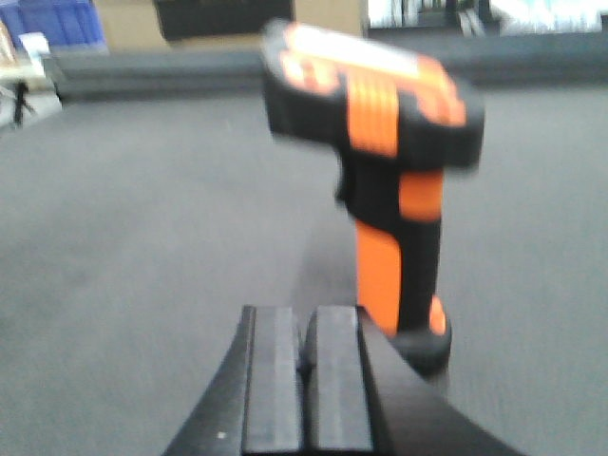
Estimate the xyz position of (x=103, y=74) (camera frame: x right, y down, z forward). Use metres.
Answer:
(-0.379, -0.259, 0.886)

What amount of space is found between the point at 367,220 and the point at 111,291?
0.229 meters

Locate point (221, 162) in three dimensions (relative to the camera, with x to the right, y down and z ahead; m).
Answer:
(-0.106, -0.063, 0.588)

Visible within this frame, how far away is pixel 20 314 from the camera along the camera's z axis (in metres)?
0.352

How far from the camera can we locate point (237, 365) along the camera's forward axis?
92 millimetres

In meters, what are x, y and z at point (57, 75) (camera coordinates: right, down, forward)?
(-0.475, -0.264, 0.908)

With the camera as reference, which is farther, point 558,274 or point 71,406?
point 558,274

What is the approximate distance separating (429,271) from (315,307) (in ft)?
0.342

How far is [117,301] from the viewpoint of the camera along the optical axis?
35.8cm

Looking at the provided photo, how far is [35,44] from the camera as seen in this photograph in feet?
4.860

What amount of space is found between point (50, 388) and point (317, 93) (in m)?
0.239

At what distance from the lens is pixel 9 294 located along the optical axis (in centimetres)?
37.5

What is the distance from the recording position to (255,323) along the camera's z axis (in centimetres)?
10.4

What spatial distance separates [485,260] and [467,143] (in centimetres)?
19.2

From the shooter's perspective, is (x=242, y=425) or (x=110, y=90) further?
(x=110, y=90)

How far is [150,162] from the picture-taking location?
1.988 feet

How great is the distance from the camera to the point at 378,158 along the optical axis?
21.7cm

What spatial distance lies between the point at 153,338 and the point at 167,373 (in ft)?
0.118

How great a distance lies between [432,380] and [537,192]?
269 millimetres

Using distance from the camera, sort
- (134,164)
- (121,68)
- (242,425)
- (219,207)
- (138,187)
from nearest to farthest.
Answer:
(242,425) < (219,207) < (138,187) < (134,164) < (121,68)

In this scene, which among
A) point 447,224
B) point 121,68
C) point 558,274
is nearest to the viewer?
point 558,274

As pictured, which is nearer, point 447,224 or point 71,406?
point 71,406

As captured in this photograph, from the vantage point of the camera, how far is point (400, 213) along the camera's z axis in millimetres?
240
